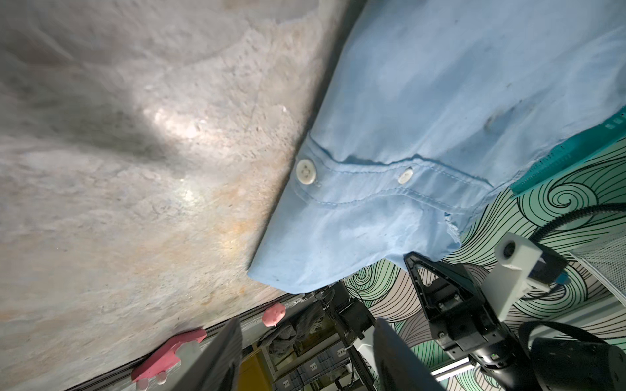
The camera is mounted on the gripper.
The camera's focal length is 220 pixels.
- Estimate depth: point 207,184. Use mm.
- Approx. 99 millimeters.
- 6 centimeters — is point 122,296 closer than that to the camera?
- No.
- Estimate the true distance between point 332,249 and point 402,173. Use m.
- Approx. 0.075 meters.
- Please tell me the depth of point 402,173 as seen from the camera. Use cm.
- Approx. 14.5 centimeters.
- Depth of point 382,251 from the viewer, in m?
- Approx. 0.241 meters.
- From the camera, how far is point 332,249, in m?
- Approx. 0.177 meters.
